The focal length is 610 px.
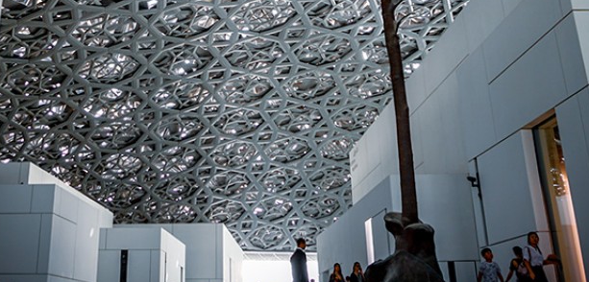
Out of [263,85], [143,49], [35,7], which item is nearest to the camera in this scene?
[35,7]

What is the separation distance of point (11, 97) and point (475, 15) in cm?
3000

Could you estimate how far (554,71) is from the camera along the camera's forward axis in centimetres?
984

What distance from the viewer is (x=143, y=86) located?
125 feet

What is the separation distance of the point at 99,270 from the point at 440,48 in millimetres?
18641

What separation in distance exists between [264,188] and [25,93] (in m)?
21.7

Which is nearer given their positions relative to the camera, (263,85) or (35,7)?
(35,7)

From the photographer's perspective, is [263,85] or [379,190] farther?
[263,85]

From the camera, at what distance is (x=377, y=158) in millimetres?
22989

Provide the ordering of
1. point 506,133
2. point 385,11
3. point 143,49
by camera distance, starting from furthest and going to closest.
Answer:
point 143,49
point 506,133
point 385,11

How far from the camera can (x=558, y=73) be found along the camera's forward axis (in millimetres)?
9724

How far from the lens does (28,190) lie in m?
20.0

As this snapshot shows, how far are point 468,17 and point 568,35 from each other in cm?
661

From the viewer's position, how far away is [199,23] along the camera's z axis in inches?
1315

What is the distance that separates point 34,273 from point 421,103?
13376 millimetres

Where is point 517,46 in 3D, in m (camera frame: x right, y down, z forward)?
(4.03, -1.72, 11.16)

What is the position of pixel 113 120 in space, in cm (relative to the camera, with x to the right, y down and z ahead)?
(-1221, -140, 4083)

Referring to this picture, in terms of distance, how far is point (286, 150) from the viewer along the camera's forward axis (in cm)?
4779

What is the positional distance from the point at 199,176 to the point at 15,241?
2998 centimetres

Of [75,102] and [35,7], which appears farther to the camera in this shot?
[75,102]

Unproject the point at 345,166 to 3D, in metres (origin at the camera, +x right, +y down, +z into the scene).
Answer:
(4.11, 2.05, 49.81)

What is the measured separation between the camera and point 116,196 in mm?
49546

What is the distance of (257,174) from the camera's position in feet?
164
